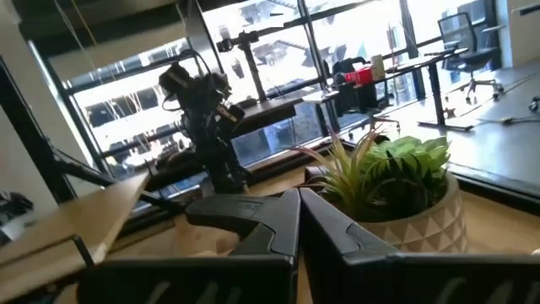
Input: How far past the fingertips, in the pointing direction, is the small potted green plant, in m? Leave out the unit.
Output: 0.110
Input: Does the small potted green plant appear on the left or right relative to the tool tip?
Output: right
